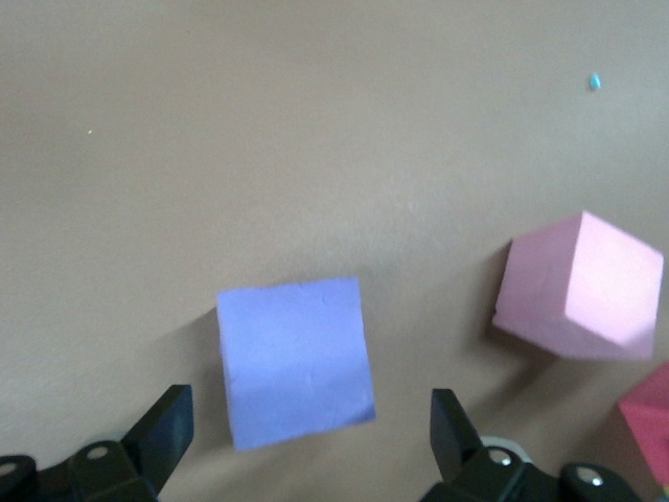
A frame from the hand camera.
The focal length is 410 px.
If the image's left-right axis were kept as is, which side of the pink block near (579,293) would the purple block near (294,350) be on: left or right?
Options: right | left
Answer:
left
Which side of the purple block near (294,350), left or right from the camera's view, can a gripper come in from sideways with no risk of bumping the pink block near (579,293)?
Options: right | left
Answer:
left
